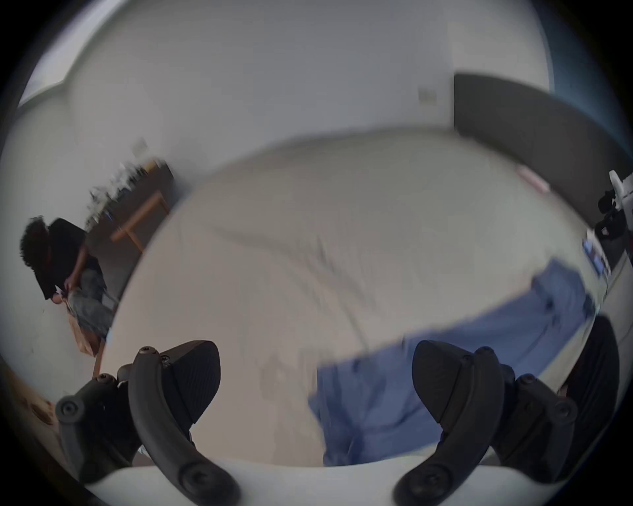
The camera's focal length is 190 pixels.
Could you estimate how far the spot at pixel [345, 238] is from the camera? Answer: 41.5 cm
Does the spot at pixel [404, 381] lie farther from the camera than the spot at pixel [300, 141]? Return a boolean. Answer: false
Compare the spot at pixel [200, 395] with the spot at pixel [241, 229]: which one is closer to the camera? Answer: the spot at pixel [200, 395]
What's nearer the camera in this picture, the spot at pixel [212, 192] or the spot at pixel [355, 265]? Answer: the spot at pixel [355, 265]
Find the real distance, not the image one, between the spot at pixel [241, 229] and the spot at pixel [200, 395]. Answer: 51.7 cm
Distance between the spot at pixel [355, 265] and the spot at pixel [212, 192] please Answer: 82.5 cm
Find the distance between the spot at pixel [300, 141] and the spot at pixel [404, 381]. Answer: 127.8 cm
